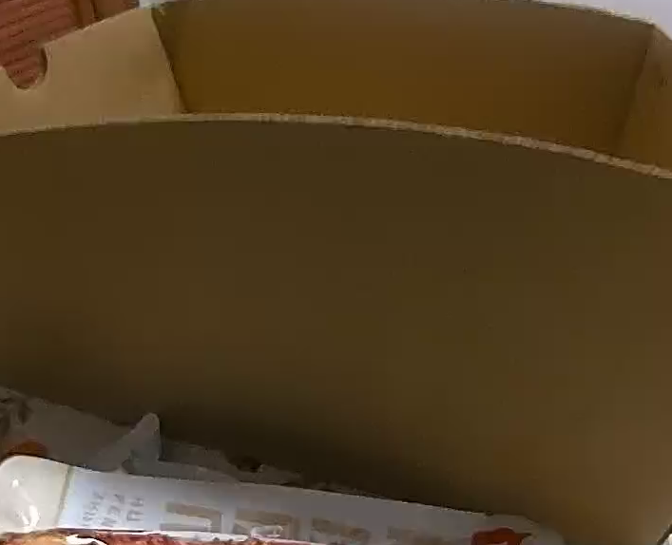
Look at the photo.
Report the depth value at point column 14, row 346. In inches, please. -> 7.9in
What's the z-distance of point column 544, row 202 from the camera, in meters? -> 0.102m
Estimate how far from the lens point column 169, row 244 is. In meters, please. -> 0.140m
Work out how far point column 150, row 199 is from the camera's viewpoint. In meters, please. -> 0.133m
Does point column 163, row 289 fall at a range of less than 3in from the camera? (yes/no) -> no
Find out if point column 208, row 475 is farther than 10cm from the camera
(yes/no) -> yes
